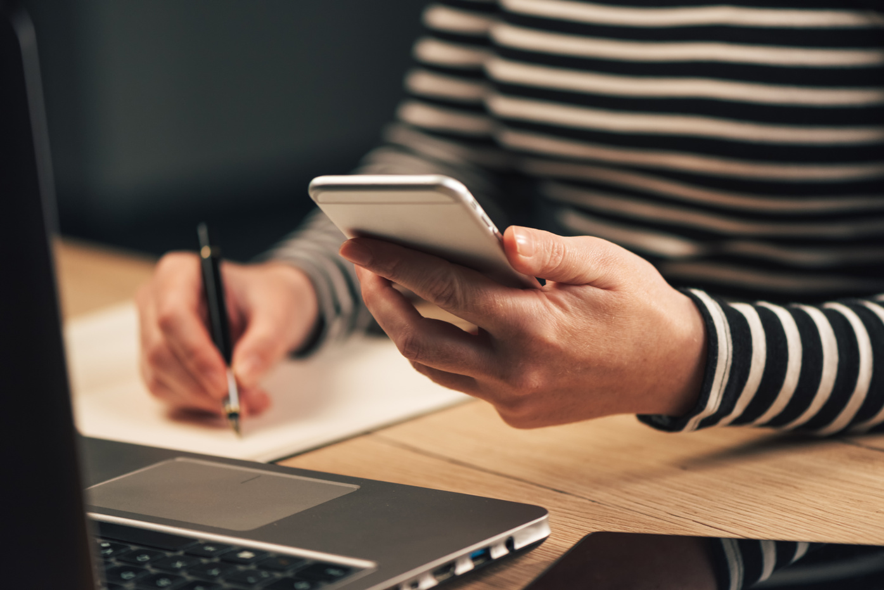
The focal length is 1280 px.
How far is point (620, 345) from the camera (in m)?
0.575
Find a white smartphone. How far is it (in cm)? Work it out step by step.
Position in the image: (419, 218)
Edge pixels: (313, 180), (537, 282)
Size in the image = √((537 − 313)² + (282 − 180)²) = 246 px
True size ≈ 9.9 cm
Depth = focal length × true size / size in the image = 1280 × 9.9 / 246 = 51.5 cm
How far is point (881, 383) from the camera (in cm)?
63.7
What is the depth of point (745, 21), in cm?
82.3
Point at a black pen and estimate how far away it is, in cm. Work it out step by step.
Position in the image: (219, 320)
Edge pixels: (201, 223), (239, 435)
Size in the image = √((239 − 201)² + (435 − 223)²) = 215 px
True size ≈ 12.2 cm
Depth = focal length × true size / size in the image = 1280 × 12.2 / 215 = 72.6 cm
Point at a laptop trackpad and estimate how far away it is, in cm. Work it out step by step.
Position in the image: (213, 494)
Edge pixels: (86, 492), (356, 489)
Size in the image = √((356 − 86)² + (492 − 489)²) = 270 px
True size ≈ 11.9 cm
Depth = focal length × true size / size in the image = 1280 × 11.9 / 270 = 56.4 cm
